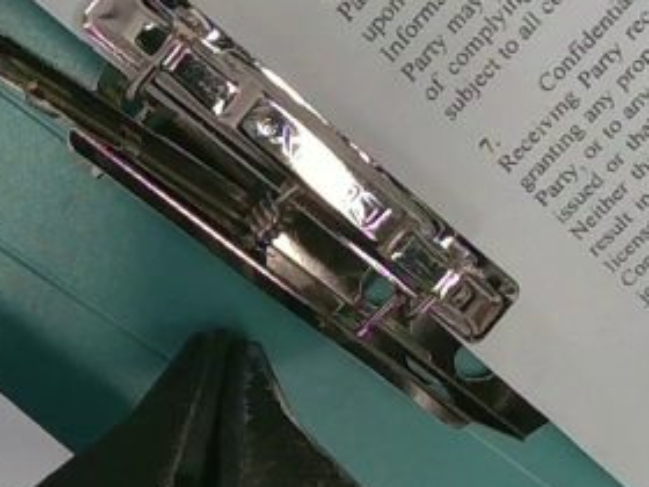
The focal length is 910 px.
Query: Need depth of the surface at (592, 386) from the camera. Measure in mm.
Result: Roughly 161 mm from the viewpoint.
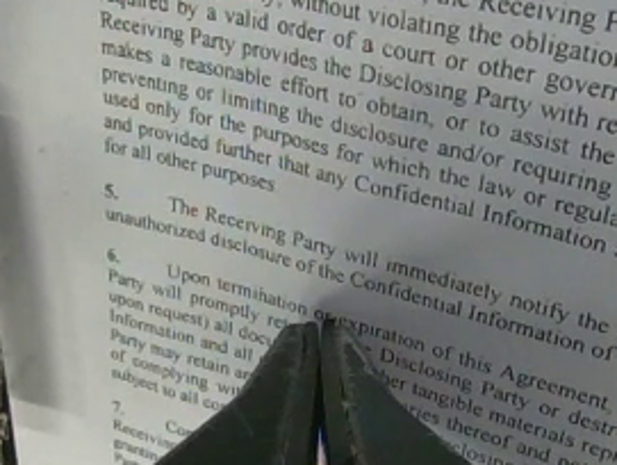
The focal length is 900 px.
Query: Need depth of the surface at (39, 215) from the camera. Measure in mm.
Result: Roughly 163 mm from the viewpoint.
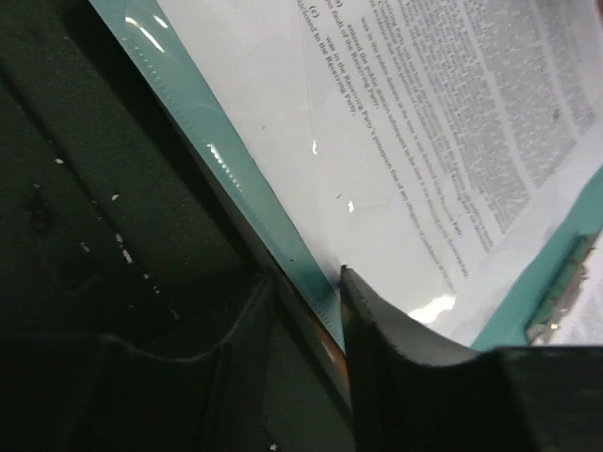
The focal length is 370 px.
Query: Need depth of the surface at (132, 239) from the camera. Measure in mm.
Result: Roughly 112 mm from the viewpoint.
